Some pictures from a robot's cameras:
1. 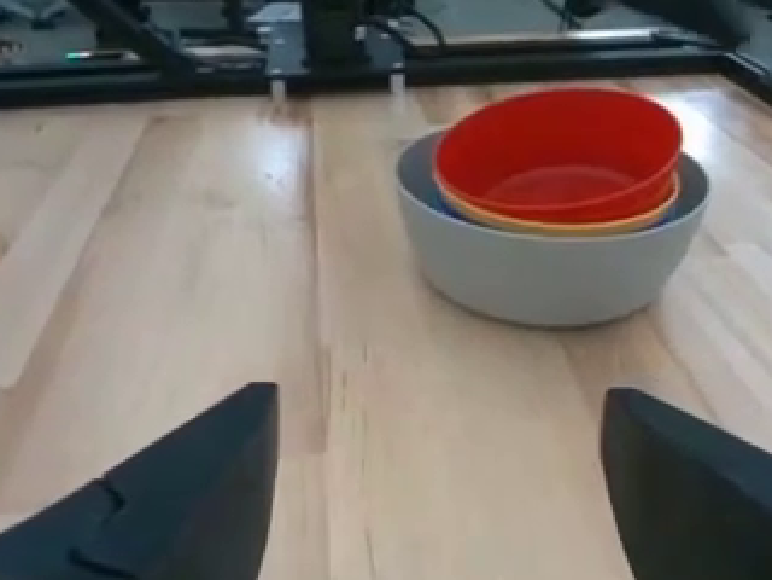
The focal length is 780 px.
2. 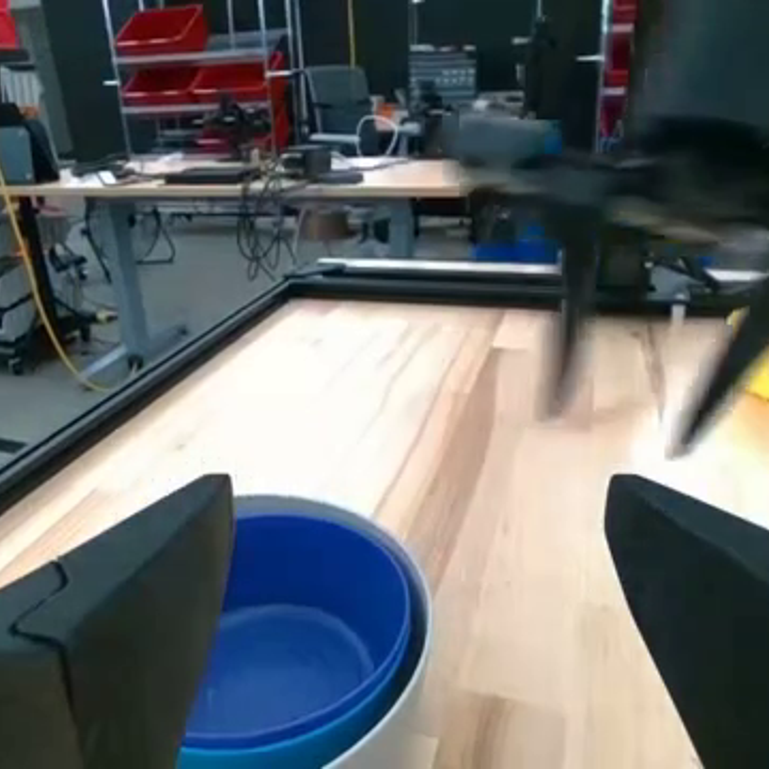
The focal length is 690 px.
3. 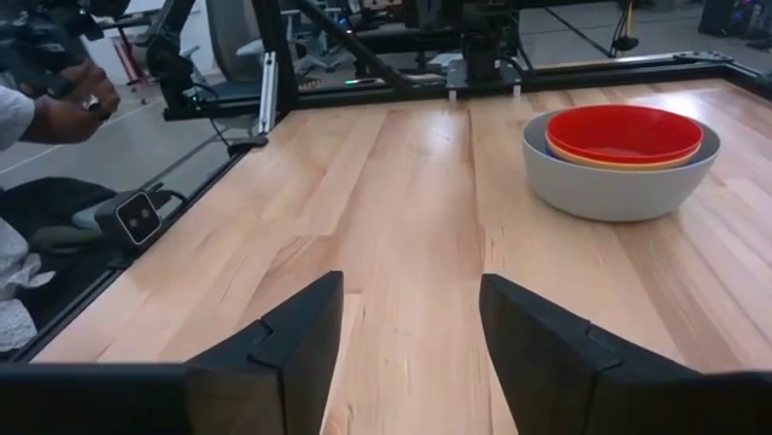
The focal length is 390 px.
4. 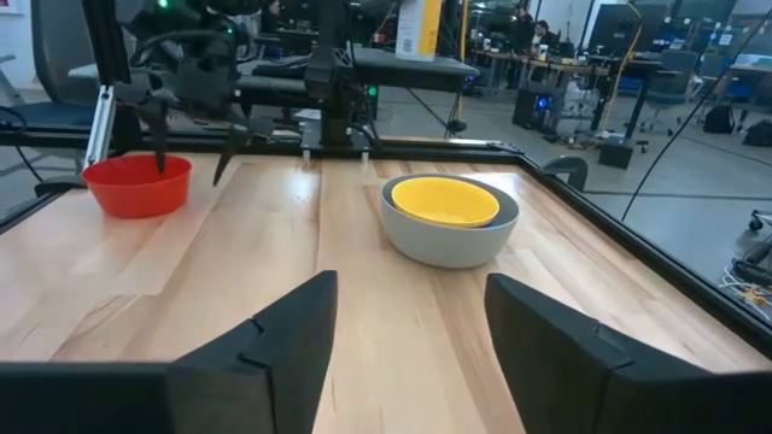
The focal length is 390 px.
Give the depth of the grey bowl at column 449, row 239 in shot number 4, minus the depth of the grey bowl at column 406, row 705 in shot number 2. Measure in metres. 0.169
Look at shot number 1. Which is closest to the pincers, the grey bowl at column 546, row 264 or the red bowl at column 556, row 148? grey bowl
